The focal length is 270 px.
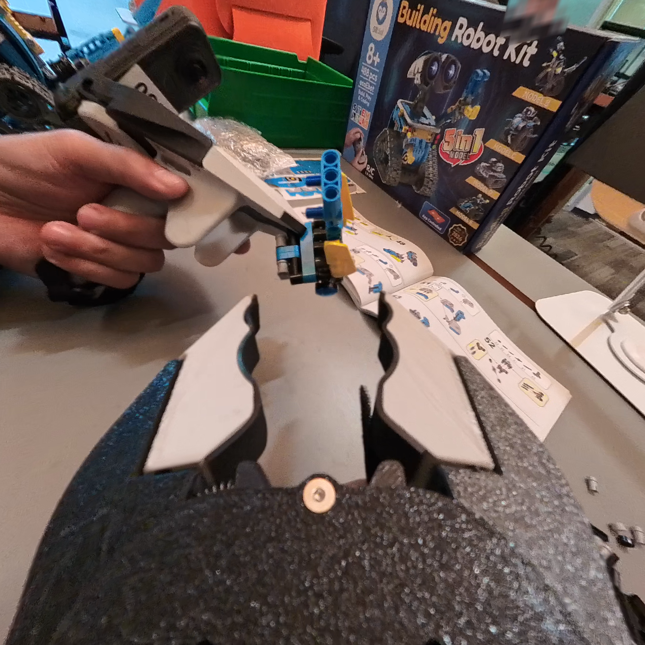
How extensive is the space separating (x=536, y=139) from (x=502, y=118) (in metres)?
0.045

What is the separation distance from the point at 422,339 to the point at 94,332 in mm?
230

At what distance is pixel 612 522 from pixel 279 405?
255 millimetres

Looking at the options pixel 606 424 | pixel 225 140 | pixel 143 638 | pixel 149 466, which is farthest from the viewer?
pixel 225 140

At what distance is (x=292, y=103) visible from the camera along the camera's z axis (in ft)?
1.465

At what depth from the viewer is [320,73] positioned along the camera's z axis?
56.7cm

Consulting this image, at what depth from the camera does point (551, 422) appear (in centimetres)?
23.9

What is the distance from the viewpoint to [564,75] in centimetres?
24.8

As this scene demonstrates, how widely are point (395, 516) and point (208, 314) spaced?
0.721 feet

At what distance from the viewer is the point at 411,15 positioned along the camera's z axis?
33.7 centimetres

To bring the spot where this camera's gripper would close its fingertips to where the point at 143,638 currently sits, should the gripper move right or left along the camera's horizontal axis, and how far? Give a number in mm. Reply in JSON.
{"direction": "left", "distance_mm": 23}

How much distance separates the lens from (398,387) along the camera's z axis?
7.9 cm

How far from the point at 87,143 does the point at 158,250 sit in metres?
0.064

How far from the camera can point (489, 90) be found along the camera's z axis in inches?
11.74

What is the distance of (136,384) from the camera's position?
18.4 cm

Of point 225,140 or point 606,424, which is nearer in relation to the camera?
point 606,424

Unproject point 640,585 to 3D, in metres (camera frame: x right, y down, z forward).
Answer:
(0.203, 0.168, 0.173)

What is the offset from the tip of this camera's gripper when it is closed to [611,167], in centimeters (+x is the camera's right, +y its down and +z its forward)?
(28.3, -13.6, 11.2)

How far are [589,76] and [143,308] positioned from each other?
433 millimetres

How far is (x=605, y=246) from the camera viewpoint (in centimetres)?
245.2

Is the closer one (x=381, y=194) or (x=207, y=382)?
(x=207, y=382)

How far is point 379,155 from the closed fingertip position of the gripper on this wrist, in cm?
41.7

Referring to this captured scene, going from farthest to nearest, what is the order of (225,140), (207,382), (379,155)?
(379,155) > (225,140) > (207,382)

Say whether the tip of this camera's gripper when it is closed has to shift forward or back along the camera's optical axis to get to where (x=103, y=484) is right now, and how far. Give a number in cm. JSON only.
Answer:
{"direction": "back", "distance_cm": 9.5}

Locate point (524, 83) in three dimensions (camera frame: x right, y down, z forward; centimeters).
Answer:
(20.4, -24.0, 27.3)

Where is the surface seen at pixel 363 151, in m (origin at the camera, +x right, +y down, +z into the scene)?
(0.073, -0.306, 0.485)

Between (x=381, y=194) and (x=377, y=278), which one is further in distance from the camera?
(x=381, y=194)
